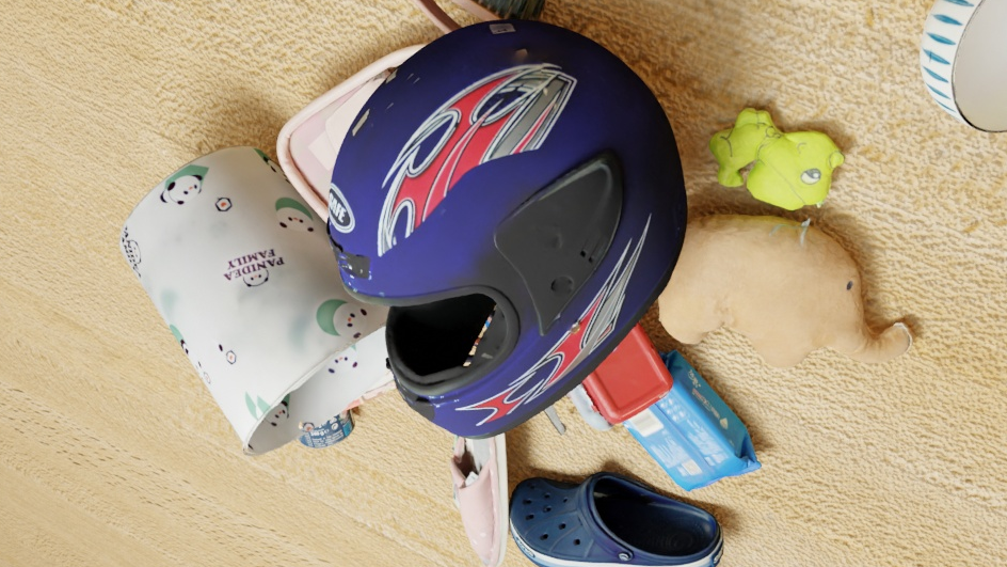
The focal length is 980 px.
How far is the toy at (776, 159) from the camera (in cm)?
79.8
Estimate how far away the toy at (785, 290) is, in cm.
83.9
